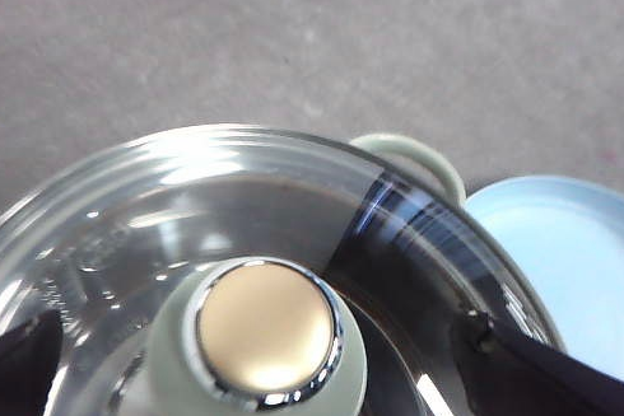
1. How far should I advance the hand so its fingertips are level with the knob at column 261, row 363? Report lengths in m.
approx. 0.022 metres
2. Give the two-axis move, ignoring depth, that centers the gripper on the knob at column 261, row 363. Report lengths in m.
0.001 metres right and 0.025 metres down
